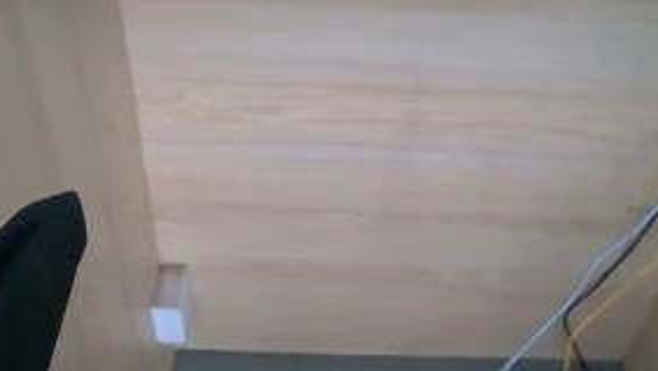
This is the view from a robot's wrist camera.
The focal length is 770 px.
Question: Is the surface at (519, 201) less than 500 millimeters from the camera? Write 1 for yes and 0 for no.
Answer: 0

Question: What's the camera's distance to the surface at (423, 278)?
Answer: Somewhere near 1143 millimeters.

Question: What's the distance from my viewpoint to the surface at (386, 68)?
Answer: Its depth is about 906 millimeters.

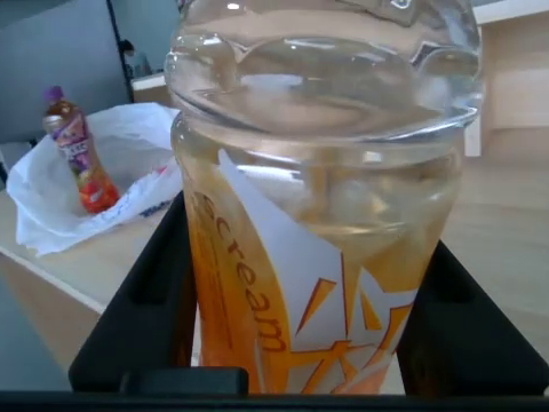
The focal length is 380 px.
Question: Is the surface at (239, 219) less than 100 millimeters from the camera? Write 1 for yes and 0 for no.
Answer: 1

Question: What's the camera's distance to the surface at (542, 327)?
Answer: Somewhere near 264 millimeters.

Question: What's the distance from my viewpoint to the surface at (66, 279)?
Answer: Its depth is about 481 millimeters.

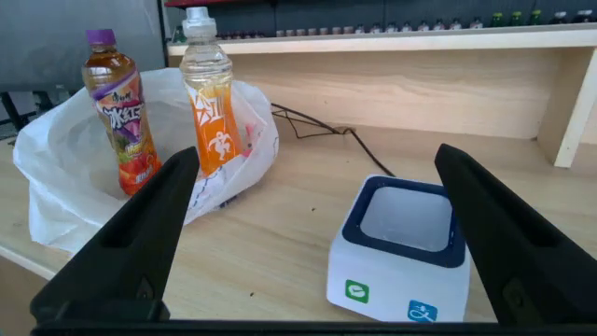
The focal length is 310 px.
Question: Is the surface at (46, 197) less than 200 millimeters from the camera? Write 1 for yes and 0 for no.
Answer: 0

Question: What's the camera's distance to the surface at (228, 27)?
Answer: Somewhere near 2240 millimeters.

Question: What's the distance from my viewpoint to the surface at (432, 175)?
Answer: Its depth is about 444 millimeters.

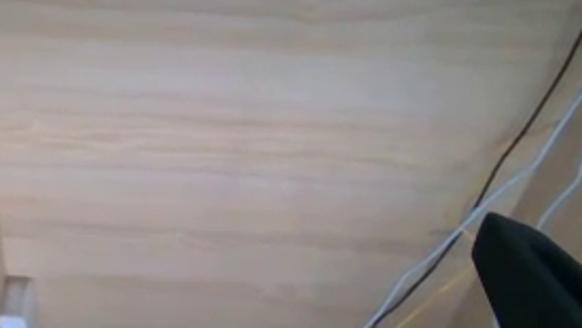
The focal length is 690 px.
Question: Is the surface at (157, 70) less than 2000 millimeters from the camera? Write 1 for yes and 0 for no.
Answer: 1

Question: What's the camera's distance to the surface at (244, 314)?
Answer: Somewhere near 1170 millimeters.

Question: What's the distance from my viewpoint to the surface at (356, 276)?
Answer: Its depth is about 1147 millimeters.

